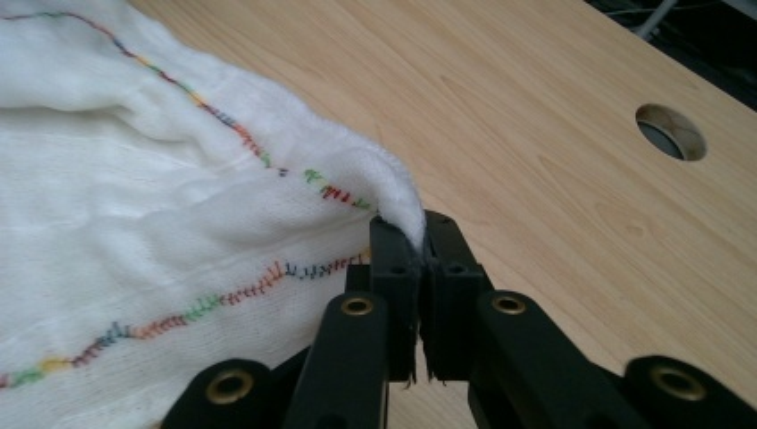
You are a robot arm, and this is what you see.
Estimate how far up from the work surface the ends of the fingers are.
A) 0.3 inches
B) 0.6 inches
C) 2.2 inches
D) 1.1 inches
C
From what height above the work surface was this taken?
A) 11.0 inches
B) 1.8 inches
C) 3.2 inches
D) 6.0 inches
D
